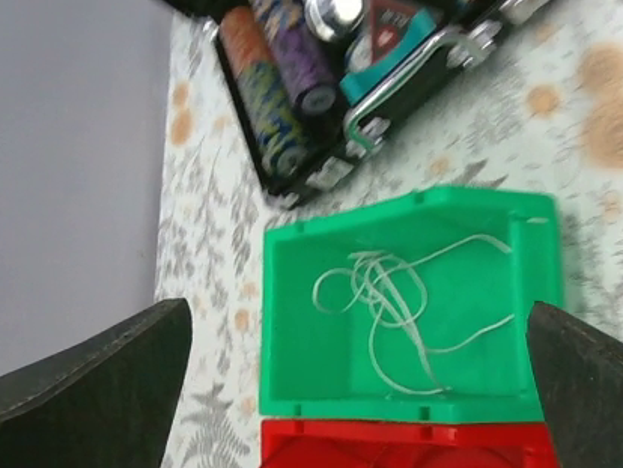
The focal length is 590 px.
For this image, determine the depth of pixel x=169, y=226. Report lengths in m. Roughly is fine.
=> About 0.62 m.
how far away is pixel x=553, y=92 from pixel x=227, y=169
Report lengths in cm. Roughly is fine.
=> About 32 cm.
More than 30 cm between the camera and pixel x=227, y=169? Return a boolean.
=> True
